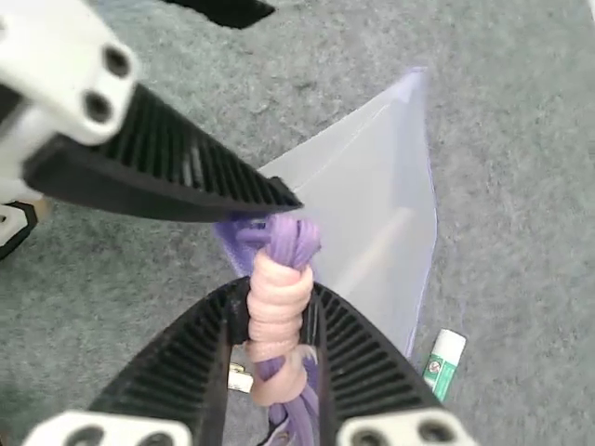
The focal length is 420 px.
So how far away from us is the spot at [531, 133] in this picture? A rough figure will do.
38 cm.
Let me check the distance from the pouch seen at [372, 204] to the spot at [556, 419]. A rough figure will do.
25 cm.
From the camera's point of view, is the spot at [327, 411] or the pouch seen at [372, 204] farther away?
The pouch seen at [372, 204].
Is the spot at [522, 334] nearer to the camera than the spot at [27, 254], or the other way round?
The spot at [27, 254].
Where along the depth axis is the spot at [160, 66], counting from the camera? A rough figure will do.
28 cm.
